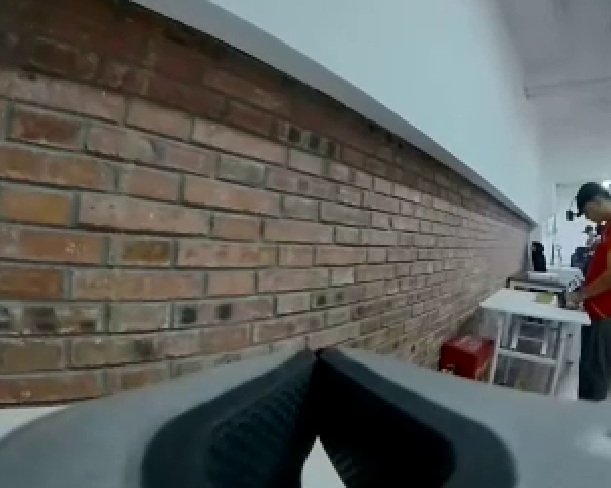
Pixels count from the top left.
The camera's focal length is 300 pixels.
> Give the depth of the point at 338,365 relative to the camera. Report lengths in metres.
roughly 0.10 m
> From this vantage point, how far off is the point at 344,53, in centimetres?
roughly 56 cm
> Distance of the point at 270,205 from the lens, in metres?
roughly 0.66 m
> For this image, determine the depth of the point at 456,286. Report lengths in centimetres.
roughly 158 cm
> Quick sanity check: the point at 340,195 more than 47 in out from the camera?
nope
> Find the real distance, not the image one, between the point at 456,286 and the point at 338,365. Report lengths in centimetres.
roughly 170 cm
